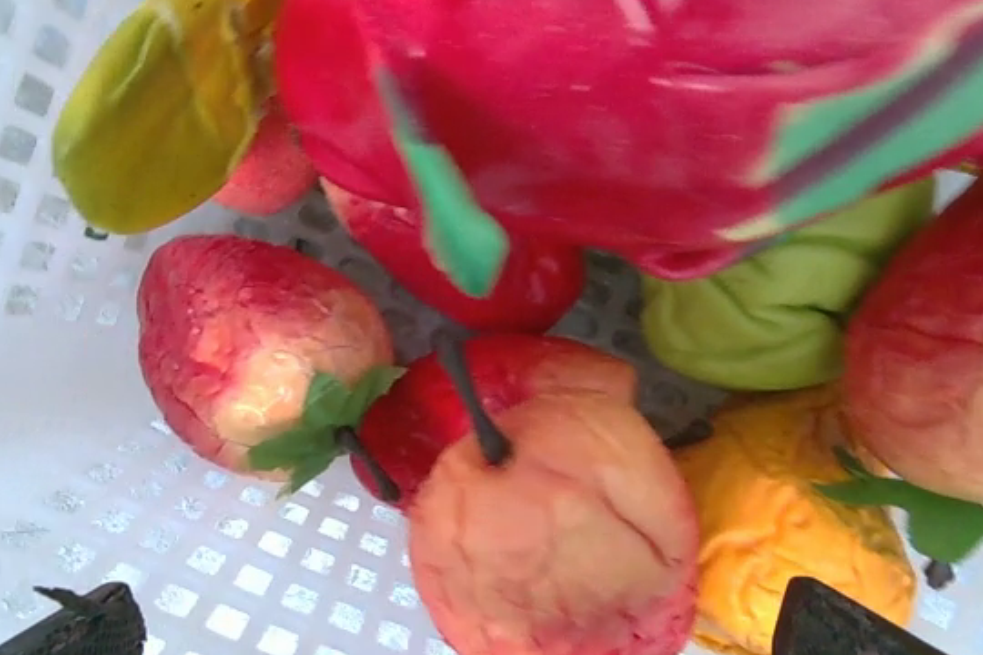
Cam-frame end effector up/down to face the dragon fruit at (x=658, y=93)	up
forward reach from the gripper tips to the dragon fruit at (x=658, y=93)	1.0 centimetres
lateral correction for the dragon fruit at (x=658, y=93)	right
